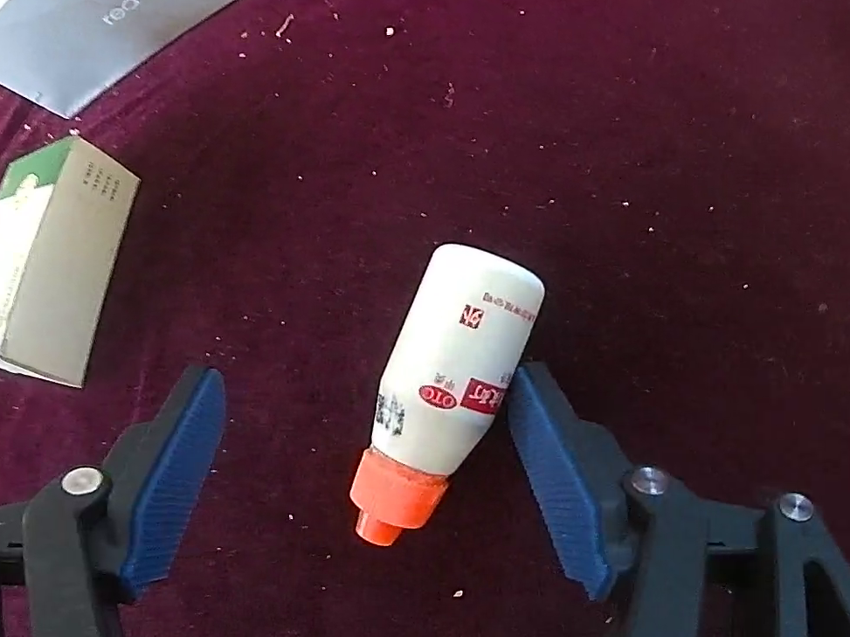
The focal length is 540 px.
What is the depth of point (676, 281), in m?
0.104
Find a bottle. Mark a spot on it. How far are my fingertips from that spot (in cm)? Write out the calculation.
Where the fingertips would meet: pixel (369, 387), depth: about 12.9 cm
Bottle: pixel (457, 365), depth: about 10.0 cm
Forward = object depth - fingertip depth = 10.0 - 12.9 = -2.9 cm
Right of the fingertips: about 1.7 cm
Down from the fingertips: about -1.2 cm
Distance = sqrt(forward^2 + right^2 + down^2) = sqrt((-2.9)^2 + 1.7^2 + (-1.2)^2) = 3.6 cm
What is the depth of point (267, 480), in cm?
13.1
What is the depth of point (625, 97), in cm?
12.8
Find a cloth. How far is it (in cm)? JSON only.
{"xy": [697, 190], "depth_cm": 10.9}
